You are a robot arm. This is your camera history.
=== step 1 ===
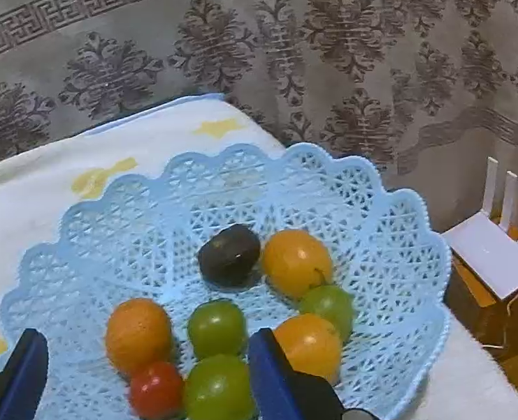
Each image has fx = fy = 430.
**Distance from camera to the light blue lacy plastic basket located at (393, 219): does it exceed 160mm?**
yes

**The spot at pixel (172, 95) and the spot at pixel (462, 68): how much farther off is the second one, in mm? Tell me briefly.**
About 193mm.

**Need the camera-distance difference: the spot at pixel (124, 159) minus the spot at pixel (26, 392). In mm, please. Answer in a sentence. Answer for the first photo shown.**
The spot at pixel (124, 159) is farther by 310mm.

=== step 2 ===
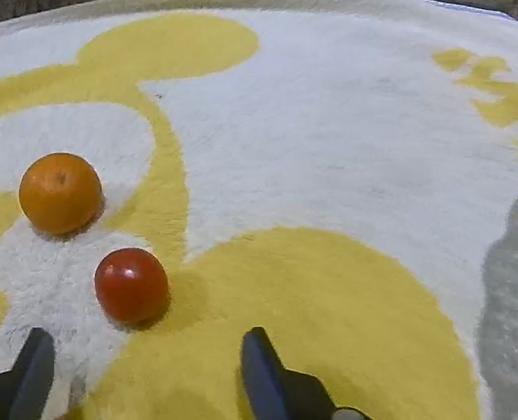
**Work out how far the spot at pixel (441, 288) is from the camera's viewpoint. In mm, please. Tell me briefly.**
165mm.

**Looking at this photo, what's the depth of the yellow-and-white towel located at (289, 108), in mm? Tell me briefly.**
Depth: 250mm.

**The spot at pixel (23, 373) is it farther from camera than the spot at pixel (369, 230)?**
no

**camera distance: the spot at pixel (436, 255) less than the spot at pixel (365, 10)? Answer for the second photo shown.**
yes

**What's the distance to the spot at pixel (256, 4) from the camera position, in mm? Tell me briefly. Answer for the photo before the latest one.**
Roughly 479mm from the viewpoint.

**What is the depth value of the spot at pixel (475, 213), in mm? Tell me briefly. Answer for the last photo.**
Estimated at 190mm.

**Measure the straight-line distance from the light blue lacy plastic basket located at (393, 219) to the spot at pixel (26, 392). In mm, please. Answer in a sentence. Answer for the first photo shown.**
That's roughly 191mm.

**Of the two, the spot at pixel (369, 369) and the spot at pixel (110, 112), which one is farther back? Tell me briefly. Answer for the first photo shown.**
the spot at pixel (110, 112)

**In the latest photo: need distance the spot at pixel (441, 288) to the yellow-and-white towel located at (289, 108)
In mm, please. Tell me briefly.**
Roughly 136mm in a straight line.

